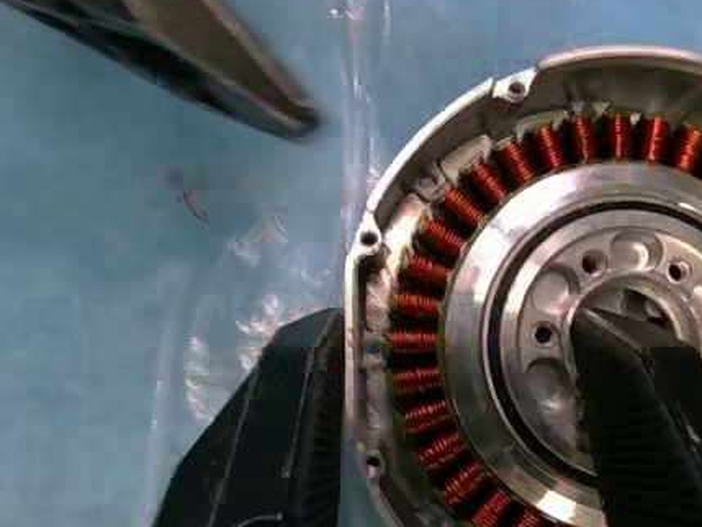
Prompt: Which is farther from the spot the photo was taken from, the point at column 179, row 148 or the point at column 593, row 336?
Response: the point at column 179, row 148

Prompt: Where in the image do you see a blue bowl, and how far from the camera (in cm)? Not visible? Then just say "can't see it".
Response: can't see it

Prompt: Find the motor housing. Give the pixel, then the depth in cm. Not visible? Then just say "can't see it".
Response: column 616, row 138, 10.4 cm

